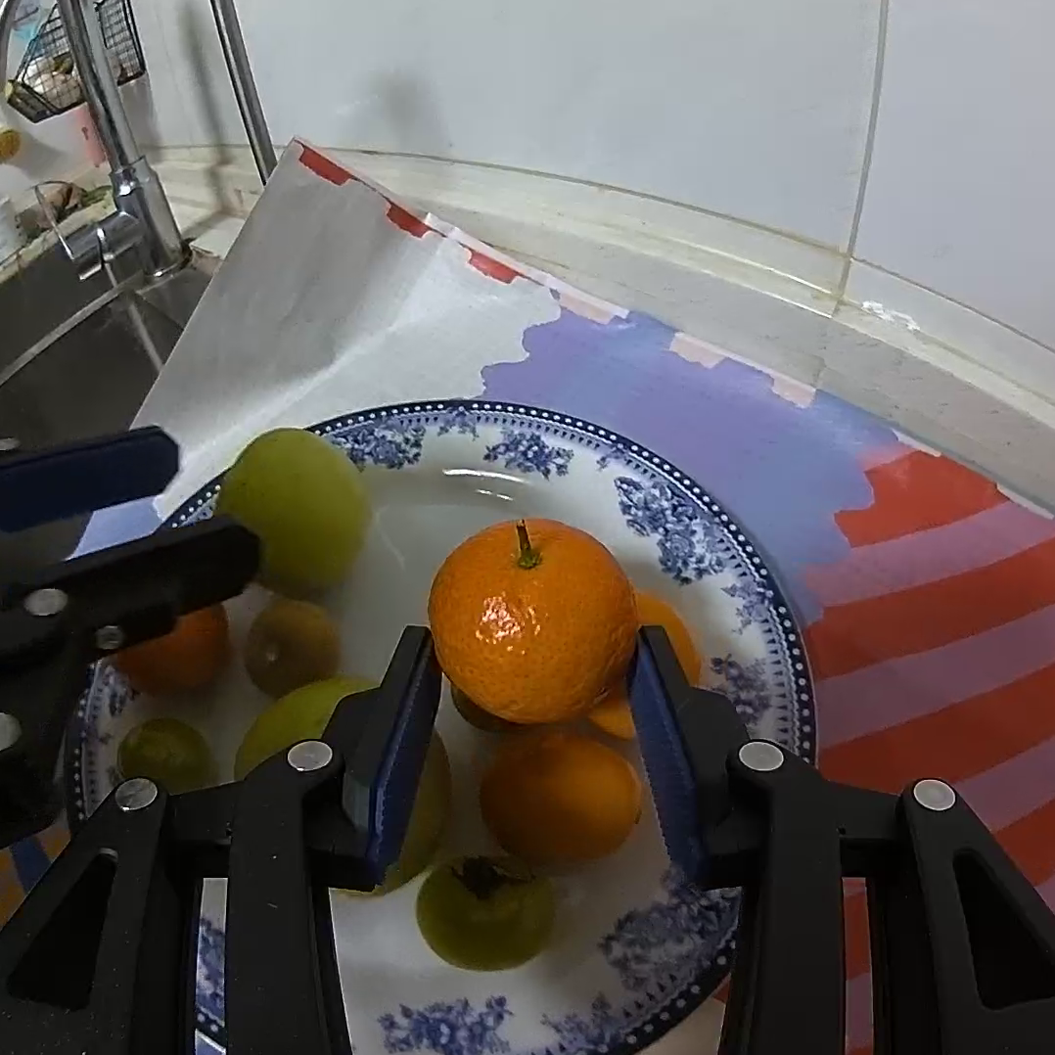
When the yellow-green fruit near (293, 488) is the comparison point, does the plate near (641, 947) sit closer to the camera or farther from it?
closer
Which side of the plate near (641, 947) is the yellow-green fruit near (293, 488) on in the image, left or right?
left
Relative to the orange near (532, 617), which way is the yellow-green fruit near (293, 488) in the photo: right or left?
left
